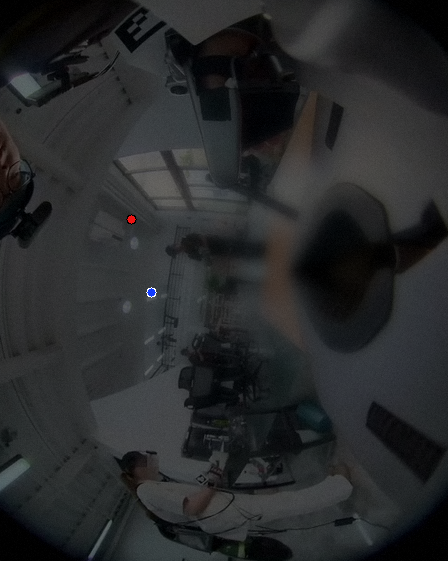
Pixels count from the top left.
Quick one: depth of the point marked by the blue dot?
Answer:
6.00 m.
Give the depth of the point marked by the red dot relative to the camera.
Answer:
4.87 m.
